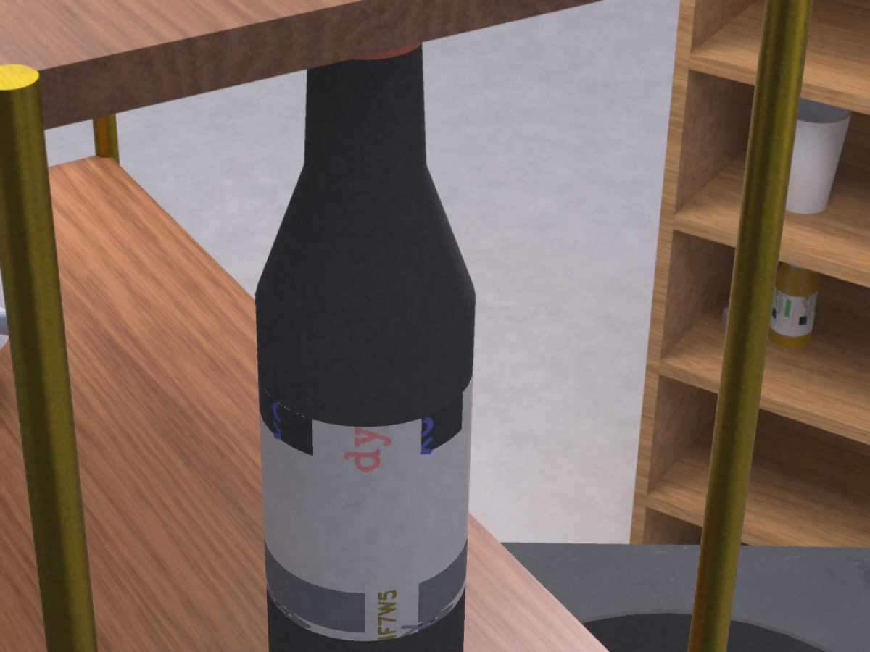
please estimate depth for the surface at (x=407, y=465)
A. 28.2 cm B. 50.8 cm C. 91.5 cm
B
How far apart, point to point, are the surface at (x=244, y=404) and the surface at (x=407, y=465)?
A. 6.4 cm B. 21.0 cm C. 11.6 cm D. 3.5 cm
B
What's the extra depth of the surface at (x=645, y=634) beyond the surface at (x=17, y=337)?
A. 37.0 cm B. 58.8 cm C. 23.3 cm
B
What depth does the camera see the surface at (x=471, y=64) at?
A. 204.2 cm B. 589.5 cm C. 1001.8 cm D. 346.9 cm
D
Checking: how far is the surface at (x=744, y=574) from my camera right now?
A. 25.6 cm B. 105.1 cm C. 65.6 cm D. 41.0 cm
B
